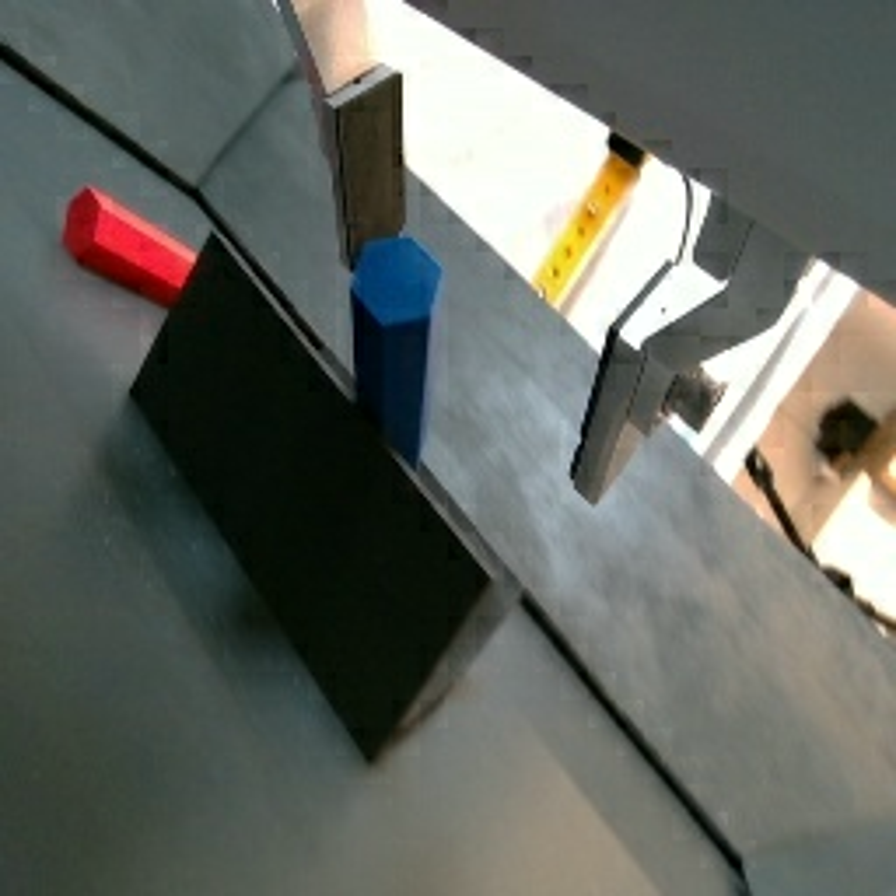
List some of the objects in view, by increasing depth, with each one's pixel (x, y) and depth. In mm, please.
blue hexagonal prism: [397, 281], 129 mm
black rectangular block: [383, 589], 143 mm
red hexagonal prism: [103, 236], 216 mm
yellow perforated bar: [617, 176], 538 mm

